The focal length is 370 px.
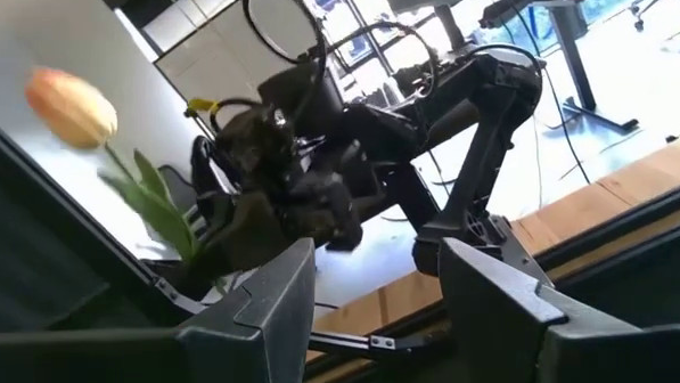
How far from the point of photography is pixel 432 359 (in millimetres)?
496

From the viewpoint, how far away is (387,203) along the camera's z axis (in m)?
0.894

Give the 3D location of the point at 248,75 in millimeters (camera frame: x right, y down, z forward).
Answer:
(-682, -868, 2791)

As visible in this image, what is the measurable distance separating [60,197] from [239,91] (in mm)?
2577

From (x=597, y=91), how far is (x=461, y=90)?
2.431m

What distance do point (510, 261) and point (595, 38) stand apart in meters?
3.071

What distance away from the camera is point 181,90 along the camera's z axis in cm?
285.6

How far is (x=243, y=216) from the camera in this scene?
0.276 metres

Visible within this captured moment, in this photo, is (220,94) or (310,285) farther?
(220,94)

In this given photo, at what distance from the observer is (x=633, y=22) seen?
262.5 centimetres

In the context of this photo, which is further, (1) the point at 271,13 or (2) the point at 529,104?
(1) the point at 271,13

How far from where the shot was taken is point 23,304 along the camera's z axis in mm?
446

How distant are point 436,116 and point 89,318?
0.496m

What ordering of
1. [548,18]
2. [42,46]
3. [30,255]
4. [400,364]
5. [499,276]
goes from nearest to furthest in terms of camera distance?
1. [499,276]
2. [30,255]
3. [400,364]
4. [548,18]
5. [42,46]

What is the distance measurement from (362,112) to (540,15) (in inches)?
95.28

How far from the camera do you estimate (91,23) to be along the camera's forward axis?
305.7cm

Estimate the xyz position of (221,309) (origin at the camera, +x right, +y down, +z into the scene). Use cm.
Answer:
(-2.1, 2.1, 6.5)

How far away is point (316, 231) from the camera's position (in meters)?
0.261

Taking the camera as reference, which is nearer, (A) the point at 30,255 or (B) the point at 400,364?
(A) the point at 30,255

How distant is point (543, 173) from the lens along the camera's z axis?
1.931 metres

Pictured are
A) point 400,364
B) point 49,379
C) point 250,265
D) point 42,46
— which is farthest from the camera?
point 42,46

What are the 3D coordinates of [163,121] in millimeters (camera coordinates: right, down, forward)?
(-1572, -625, 3326)

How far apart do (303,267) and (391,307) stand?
0.563 m
